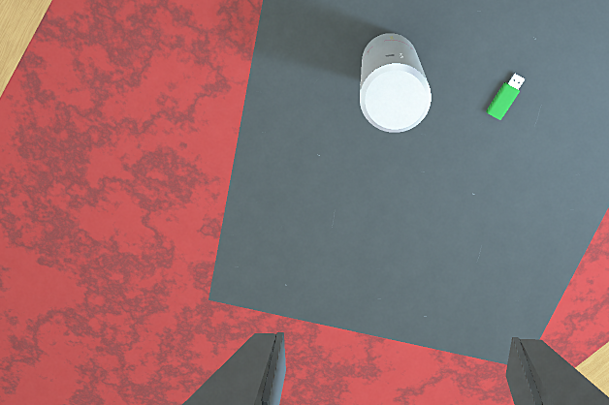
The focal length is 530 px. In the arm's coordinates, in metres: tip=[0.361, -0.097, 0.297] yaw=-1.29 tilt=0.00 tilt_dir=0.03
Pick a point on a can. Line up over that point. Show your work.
Can: at (393, 84)
Spot straight below the gripper: (380, 93)
Gap right in the image ≈ 0.009 m
Gap up in the image ≈ 0.006 m
Image right, in the arm's axes = (cos(yaw), sin(yaw)) = (cos(-1.29), sin(-1.29)) = (0.277, -0.961)
Image up, in the arm's axes = (-sin(yaw), cos(yaw)) = (0.961, 0.277)
Move = gap right × image right + gap up × image up = 0.009 × (0.277, -0.961) + 0.006 × (0.961, 0.277) = (0.008, -0.007) m
Target = tip + move = (0.361, -0.097) + (0.008, -0.007) = (0.369, -0.104) m
Distance to move = √(0.008² + (-0.007)²) = 0.011 m
Already lined up (within 0.02 m)? 0.011 < 0.02, so yes
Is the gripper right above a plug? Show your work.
Plug: at (505, 97)
Spot straight below the gripper: (380, 93)
Gap right in the image ≈ 0.126 m
Gap up in the image ≈ -0.037 m
Image right, in the arm's axes = (cos(yaw), sin(yaw)) = (cos(-1.29), sin(-1.29)) = (0.277, -0.961)
Image up, in the arm's axes = (-sin(yaw), cos(yaw)) = (0.961, 0.277)
Move = gap right × image right + gap up × image up = 0.126 × (0.277, -0.961) + (-0.037) × (0.961, 0.277) = (-0.001, -0.131) m
Target = tip + move = (0.361, -0.097) + (-0.001, -0.131) = (0.360, -0.228) m
Distance to move = √((-0.001)² + (-0.131)²) = 0.131 m
Lined up (within 0.02 m)? 0.131 ≥ 0.02, so no
